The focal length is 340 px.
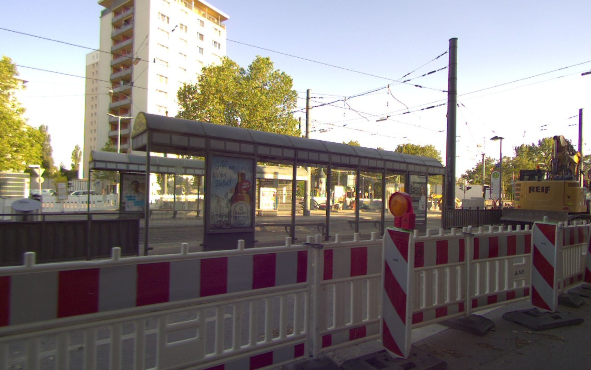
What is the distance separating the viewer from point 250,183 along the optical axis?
8742 mm

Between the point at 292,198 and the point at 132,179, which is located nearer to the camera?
the point at 292,198

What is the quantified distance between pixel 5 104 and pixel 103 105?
119 feet

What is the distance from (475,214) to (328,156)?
9.74 meters

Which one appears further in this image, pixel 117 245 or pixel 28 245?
pixel 117 245

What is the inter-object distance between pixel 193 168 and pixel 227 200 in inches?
371

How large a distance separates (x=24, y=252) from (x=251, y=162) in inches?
193

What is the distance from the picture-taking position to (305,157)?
986cm

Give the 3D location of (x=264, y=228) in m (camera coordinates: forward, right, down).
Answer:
(14.62, -1.36, 1.80)

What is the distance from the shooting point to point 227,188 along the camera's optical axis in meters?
8.36

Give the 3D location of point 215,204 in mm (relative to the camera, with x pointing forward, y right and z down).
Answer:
(8116, -1911, 439)

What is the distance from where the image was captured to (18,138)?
3268 centimetres

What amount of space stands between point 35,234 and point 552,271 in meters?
8.41

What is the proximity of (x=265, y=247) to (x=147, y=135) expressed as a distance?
3.74m

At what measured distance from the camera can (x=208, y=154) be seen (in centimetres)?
792

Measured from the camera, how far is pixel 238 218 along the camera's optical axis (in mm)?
8481

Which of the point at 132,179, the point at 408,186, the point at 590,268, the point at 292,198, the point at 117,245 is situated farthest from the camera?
the point at 132,179

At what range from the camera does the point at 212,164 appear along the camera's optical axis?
8102 millimetres

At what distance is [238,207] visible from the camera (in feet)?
27.9

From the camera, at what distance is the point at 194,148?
8.47 m

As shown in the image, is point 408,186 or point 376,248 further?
point 408,186

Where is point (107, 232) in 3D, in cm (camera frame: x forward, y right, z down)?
(680, -381, 92)

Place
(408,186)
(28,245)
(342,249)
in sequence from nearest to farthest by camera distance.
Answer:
(28,245) → (342,249) → (408,186)
